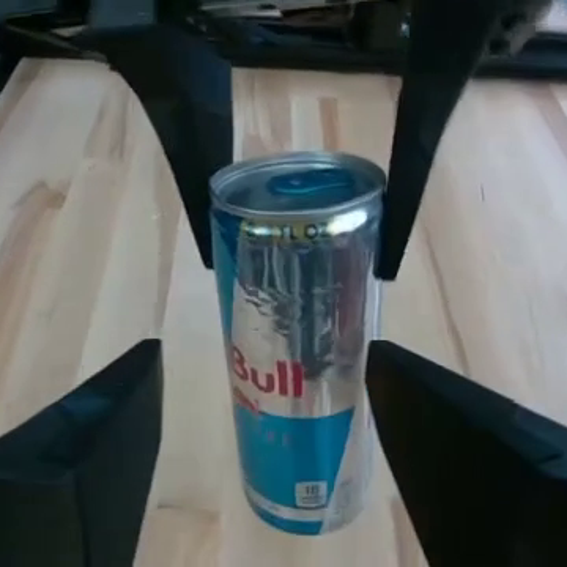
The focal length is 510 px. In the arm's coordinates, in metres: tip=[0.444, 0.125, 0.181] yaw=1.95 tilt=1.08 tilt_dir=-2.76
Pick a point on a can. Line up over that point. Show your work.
Can: at (298, 363)
Where the gripper would land: (262, 500)
Offset right in the picture ≈ 0.009 m
Offset up in the picture ≈ 0.021 m
Picture right, in the arm's axes = (cos(yaw), sin(yaw)) = (cos(1.95), sin(1.95)) = (-0.370, 0.929)
Picture up, in the arm's axes = (-sin(yaw), cos(yaw)) = (-0.929, -0.370)
Move = offset right × picture right + offset up × picture up = 0.009 × (-0.370, 0.929) + 0.021 × (-0.929, -0.370) = (-0.023, 0.001) m
Target = tip + move = (0.444, 0.125) + (-0.023, 0.001) = (0.421, 0.126) m
Length of the move = √((-0.023)² + 0.001²) = 0.023 m
Lined up before moving (within 0.02 m)? 0.023 ≥ 0.02, so no
